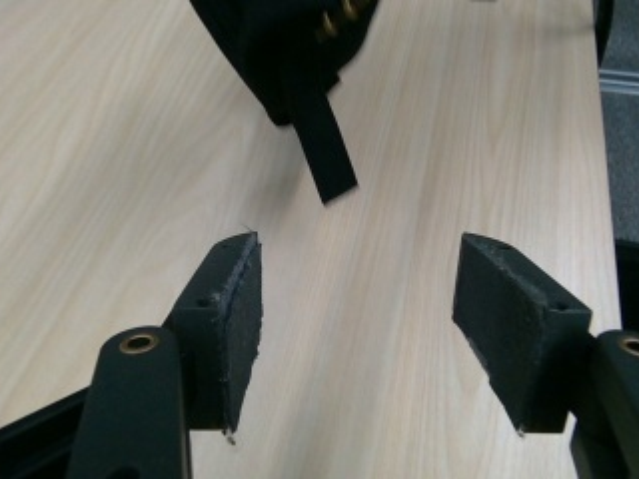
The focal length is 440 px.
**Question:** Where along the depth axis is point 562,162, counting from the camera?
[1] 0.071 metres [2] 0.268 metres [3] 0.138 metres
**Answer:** [2]

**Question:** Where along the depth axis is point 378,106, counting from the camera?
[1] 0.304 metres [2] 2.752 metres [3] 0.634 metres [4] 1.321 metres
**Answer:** [1]

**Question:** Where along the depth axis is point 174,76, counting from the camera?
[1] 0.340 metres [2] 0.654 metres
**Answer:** [1]

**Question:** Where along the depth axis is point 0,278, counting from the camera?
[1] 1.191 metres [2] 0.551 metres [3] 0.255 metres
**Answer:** [3]

